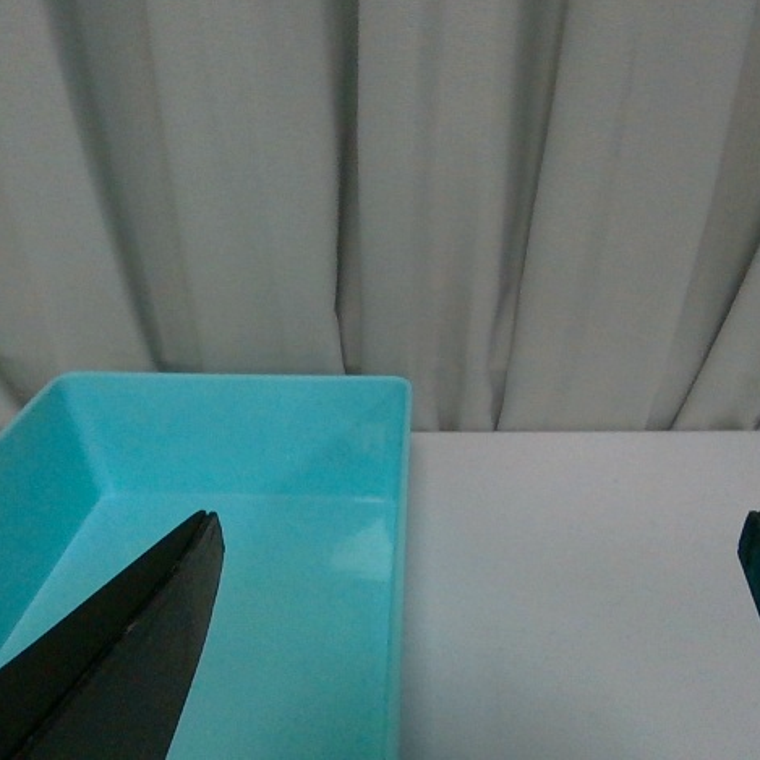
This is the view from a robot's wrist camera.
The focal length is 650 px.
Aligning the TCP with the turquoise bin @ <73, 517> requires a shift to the left.
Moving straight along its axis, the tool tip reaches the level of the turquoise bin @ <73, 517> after 10.3 inches.
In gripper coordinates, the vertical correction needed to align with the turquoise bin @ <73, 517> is 9.3 inches down.
